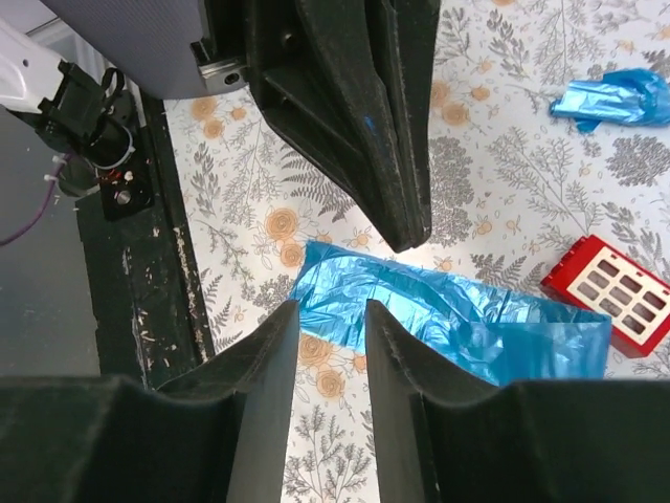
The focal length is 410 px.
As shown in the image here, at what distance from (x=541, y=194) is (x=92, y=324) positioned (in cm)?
54.1

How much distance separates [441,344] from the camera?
0.41 metres

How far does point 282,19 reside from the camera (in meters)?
0.12

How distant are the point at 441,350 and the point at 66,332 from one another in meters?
0.45

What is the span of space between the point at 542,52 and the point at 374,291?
34.4 centimetres

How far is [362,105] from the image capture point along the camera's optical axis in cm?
11.9

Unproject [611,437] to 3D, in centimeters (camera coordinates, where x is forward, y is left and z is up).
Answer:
(3.1, -2.1, -1.4)

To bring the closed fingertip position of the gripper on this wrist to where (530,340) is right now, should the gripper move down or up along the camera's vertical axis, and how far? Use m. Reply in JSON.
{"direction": "down", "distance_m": 0.056}

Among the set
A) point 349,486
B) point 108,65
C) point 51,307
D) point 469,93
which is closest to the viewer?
point 349,486

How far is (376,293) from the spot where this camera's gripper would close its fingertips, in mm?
290

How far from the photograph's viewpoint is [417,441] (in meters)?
0.06

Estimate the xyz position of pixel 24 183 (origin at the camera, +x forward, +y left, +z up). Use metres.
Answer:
(0.589, 0.450, 0.104)

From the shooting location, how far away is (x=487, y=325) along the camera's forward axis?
1.314 ft

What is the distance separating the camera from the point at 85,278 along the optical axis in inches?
20.54

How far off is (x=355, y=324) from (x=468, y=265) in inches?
5.21

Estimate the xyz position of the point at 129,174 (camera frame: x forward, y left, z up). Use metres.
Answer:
(0.543, 0.274, 0.108)

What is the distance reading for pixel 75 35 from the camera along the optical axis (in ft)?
2.16

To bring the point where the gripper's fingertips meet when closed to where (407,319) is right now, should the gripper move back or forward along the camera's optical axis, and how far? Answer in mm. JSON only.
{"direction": "forward", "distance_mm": 274}

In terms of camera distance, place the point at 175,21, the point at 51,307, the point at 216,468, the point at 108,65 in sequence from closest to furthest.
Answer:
the point at 216,468, the point at 175,21, the point at 51,307, the point at 108,65

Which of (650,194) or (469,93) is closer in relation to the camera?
(650,194)

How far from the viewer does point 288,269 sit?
467mm

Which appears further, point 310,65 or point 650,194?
point 650,194

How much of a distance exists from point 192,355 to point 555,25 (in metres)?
0.57

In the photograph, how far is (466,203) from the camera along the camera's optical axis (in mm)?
445

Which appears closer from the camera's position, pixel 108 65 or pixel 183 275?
pixel 183 275

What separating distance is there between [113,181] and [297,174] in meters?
0.26

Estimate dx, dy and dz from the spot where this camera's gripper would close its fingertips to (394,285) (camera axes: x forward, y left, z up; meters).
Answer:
(0.284, -0.063, -0.012)
